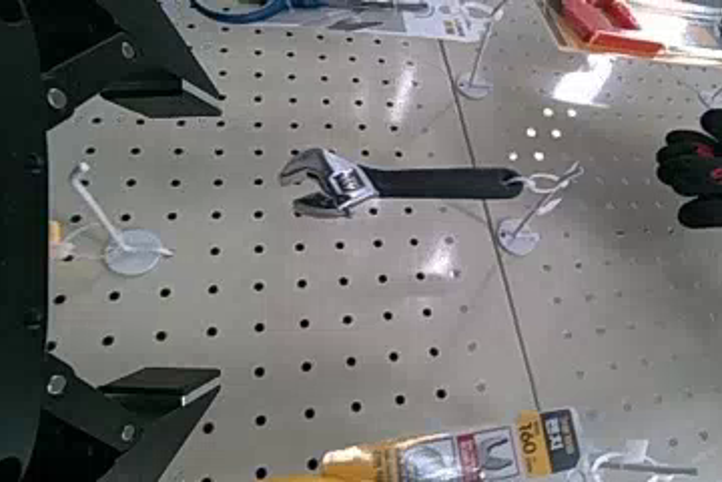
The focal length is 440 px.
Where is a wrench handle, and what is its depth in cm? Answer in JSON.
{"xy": [460, 183], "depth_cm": 26.3}
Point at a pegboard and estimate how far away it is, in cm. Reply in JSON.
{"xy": [686, 350], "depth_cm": 35.5}
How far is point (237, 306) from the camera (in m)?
0.288
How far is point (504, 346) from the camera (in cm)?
31.9
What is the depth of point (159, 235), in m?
0.297
